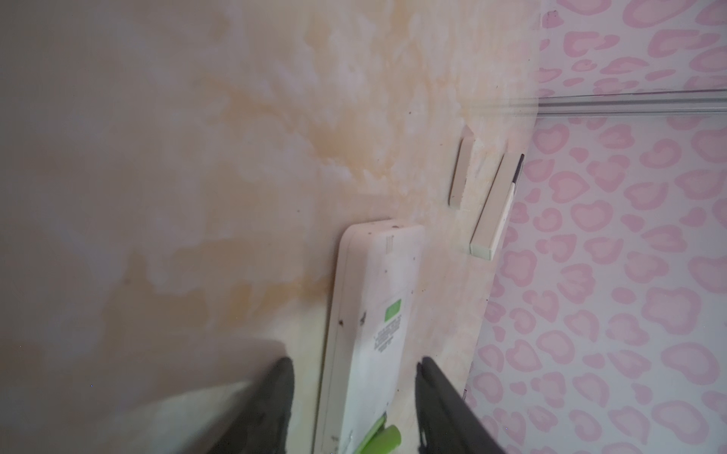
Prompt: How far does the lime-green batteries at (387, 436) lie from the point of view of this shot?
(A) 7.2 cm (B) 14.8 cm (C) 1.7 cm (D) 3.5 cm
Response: B

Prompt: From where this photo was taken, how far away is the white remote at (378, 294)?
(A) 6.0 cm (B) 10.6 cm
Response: B

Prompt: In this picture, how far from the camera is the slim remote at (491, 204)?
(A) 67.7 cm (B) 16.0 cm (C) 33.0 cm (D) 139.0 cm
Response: C

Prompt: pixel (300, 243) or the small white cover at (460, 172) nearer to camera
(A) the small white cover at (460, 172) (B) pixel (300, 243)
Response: B

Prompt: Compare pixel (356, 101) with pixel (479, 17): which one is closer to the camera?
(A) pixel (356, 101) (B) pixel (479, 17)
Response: A

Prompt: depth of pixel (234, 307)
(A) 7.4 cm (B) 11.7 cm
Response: A

